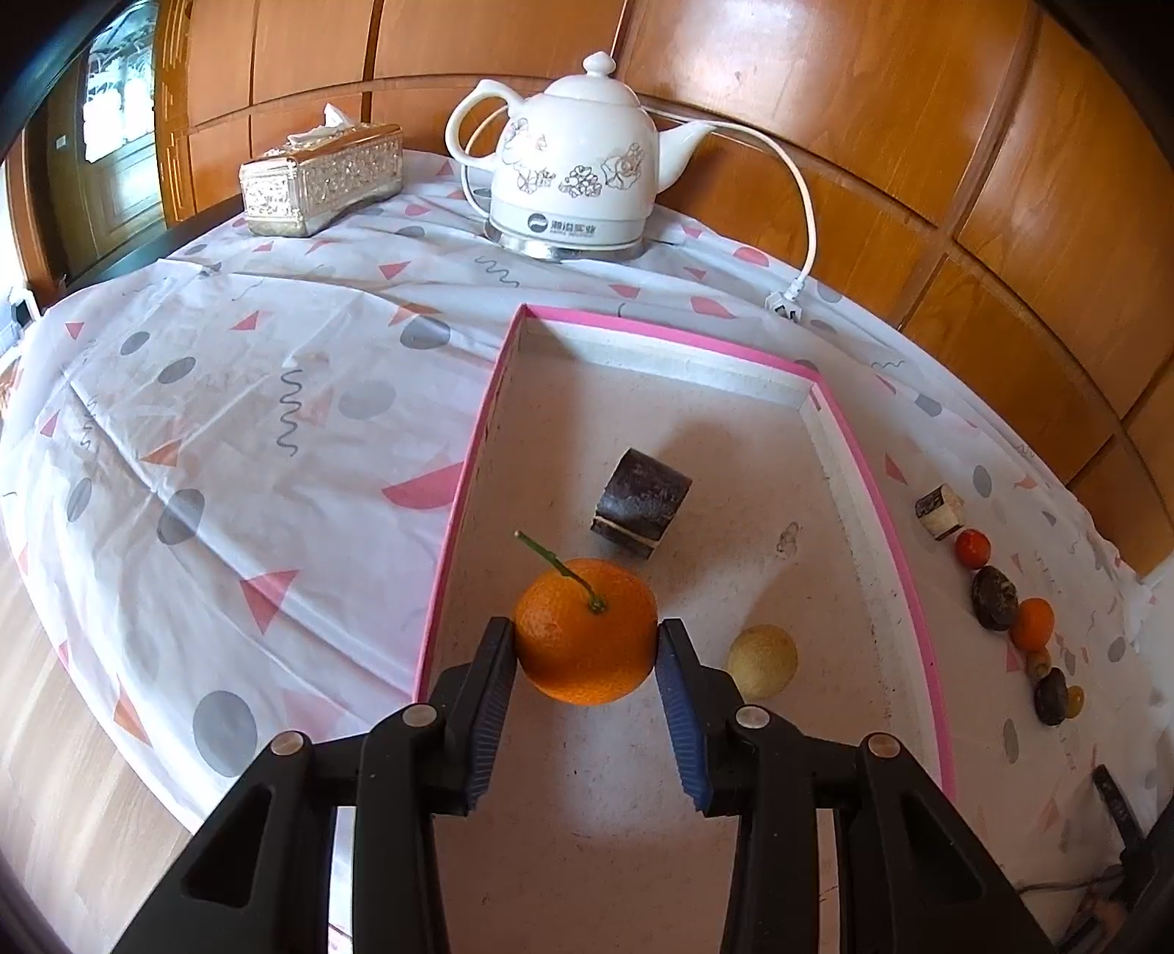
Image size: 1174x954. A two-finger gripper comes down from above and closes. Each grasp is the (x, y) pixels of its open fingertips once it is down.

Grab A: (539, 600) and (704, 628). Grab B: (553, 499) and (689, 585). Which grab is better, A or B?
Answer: B

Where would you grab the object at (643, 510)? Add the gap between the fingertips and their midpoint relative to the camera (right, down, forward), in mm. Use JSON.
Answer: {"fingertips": [[575, 499], [685, 556]], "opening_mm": 48, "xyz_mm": [18, 6, 172]}

